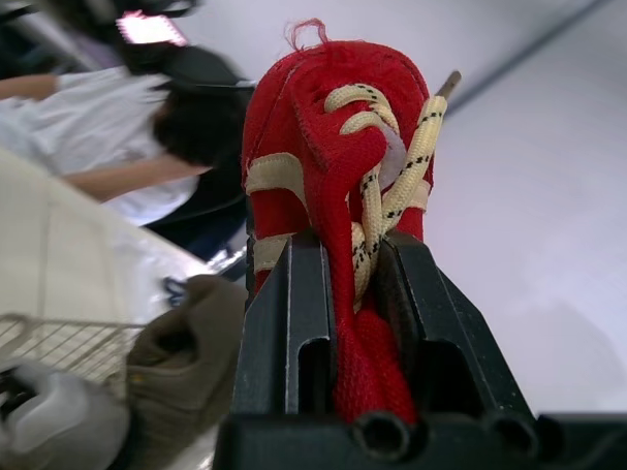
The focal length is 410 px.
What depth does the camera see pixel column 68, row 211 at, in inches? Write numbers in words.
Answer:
Twenty-five inches
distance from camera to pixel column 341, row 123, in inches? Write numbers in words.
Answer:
Four inches
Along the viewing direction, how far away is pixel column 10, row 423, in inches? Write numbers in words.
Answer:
Eight inches
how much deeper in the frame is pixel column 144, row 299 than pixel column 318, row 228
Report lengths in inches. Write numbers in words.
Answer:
Twenty-two inches
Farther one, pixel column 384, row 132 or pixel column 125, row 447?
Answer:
Pixel column 125, row 447
